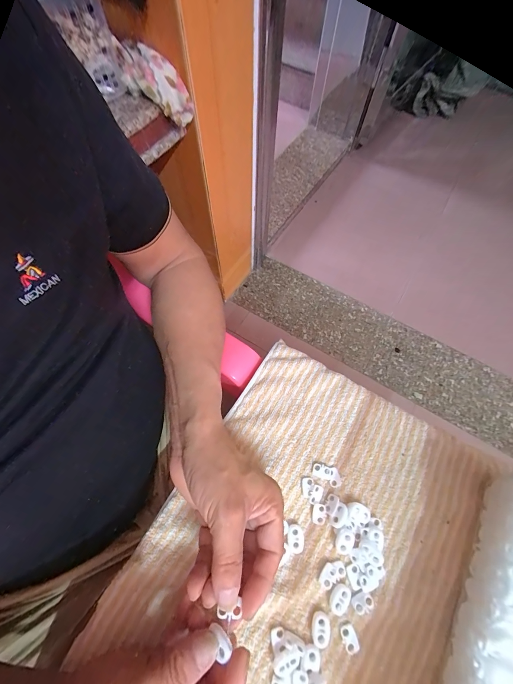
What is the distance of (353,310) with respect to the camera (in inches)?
38.08

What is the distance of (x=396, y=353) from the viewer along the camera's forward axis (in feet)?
2.94

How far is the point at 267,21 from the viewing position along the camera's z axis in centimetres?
41.3

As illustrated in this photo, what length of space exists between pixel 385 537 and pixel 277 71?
719 millimetres

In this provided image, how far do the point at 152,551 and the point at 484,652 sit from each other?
0.879 feet

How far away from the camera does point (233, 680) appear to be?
0.18 m

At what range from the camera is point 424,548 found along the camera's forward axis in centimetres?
25.8

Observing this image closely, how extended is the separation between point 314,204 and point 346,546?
112.4cm

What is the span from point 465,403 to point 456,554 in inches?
29.19

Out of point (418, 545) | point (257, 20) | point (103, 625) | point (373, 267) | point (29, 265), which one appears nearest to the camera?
point (29, 265)

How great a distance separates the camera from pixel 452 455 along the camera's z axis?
292 mm

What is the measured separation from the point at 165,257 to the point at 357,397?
10.97 inches

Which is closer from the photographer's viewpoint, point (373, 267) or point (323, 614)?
point (323, 614)

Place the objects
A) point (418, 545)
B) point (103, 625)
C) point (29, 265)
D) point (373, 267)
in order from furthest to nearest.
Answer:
1. point (373, 267)
2. point (418, 545)
3. point (103, 625)
4. point (29, 265)

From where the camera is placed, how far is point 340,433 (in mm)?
302

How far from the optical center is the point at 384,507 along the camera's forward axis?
0.896 feet

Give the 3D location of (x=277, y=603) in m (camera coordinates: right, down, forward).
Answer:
(0.018, 0.229, 0.237)

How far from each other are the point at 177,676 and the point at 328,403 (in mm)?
243

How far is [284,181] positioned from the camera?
1.16m

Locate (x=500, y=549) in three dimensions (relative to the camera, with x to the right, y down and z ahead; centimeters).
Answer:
(20.1, 17.1, 22.2)

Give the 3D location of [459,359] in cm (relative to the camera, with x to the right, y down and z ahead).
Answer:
(67.9, 5.9, 90.2)

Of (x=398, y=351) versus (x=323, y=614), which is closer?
(x=323, y=614)
